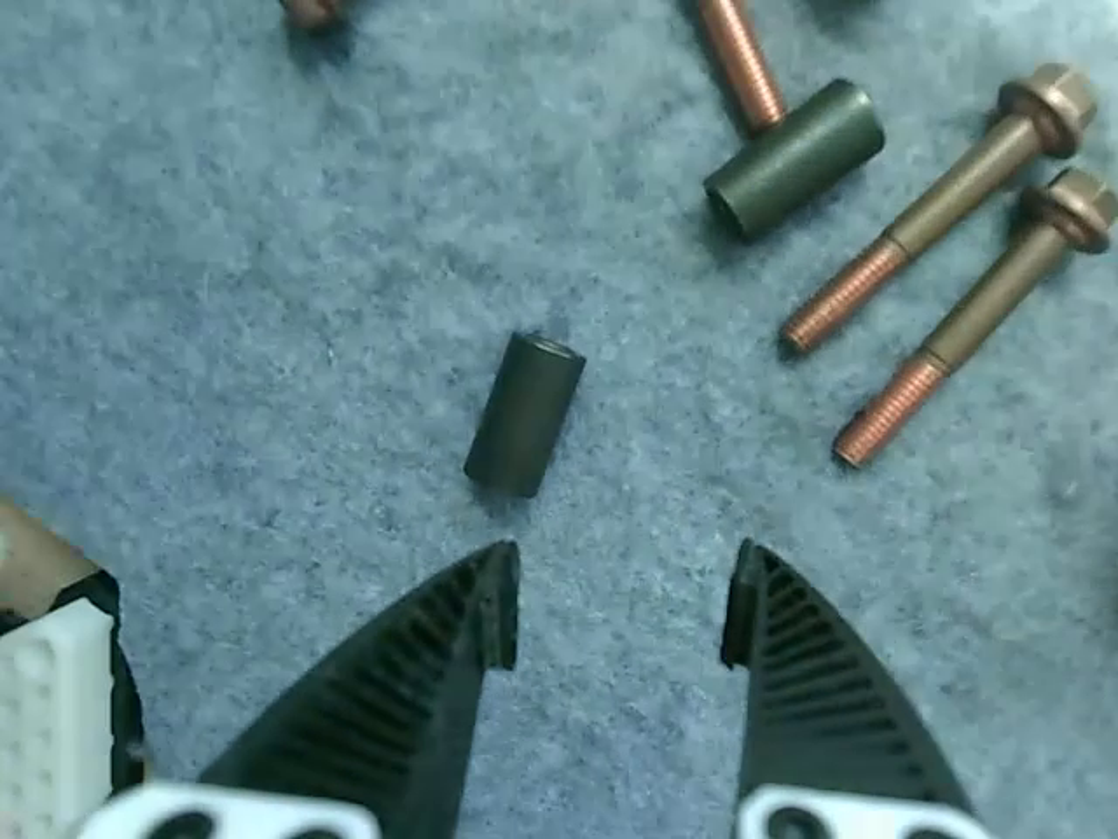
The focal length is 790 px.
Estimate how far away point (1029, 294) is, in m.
0.173
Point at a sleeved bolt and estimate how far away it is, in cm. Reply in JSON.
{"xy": [795, 158], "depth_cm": 16.0}
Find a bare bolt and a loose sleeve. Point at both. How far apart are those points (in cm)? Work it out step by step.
Bare bolt: at (921, 226), depth: about 16.5 cm
Loose sleeve: at (526, 415), depth: about 17.1 cm
Difference in the image plane: about 9.2 cm
Depth difference = 17.1 - 16.5 = 0.6 cm
Distance = sqrt(difference in the image plane^2 + depth difference^2) = sqrt(9.2^2 + 0.6^2) = 9.2 cm
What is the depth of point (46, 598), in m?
0.201
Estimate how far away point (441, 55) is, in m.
0.176
